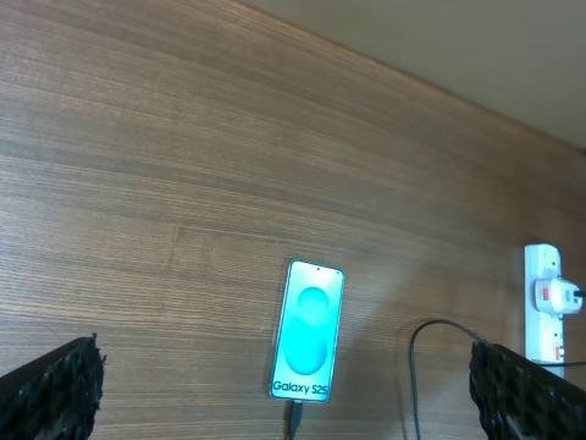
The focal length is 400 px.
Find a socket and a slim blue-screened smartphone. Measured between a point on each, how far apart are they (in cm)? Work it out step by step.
Socket: pixel (541, 254), depth ~ 60.4 cm
Slim blue-screened smartphone: pixel (302, 372), depth ~ 42.3 cm
Offset across the image ~ 38.8 cm
Depth offset = 60.4 - 42.3 = 18.1 cm
Distance = sqrt(offset across the image**2 + depth offset**2) = sqrt(38.8**2 + 18.1**2) = 42.8 cm
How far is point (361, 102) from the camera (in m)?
0.534
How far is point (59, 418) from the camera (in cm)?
8.2
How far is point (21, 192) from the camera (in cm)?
34.8
